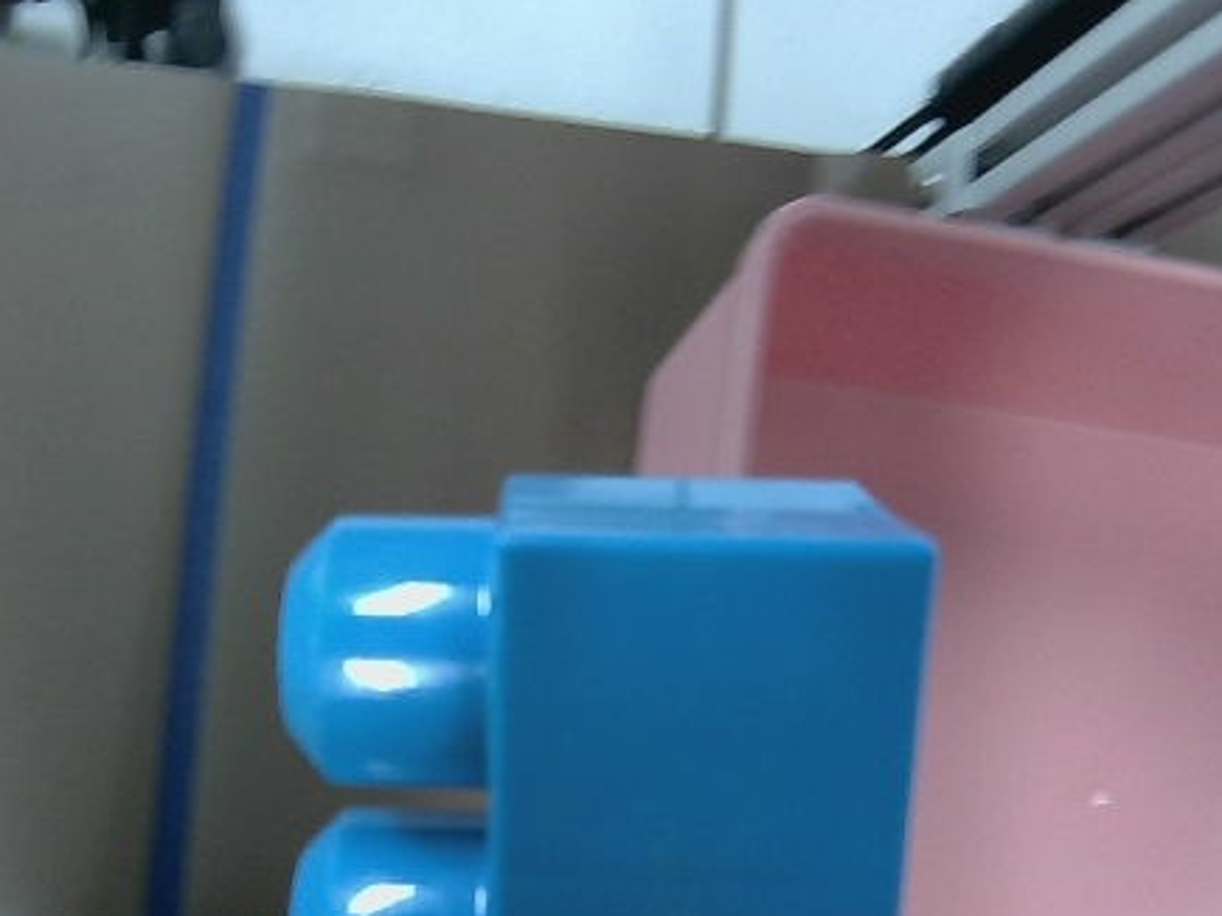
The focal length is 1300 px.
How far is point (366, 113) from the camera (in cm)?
37.7
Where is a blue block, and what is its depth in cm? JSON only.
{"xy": [672, 667], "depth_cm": 11.3}
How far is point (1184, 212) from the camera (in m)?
0.344
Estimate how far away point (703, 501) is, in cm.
12.6
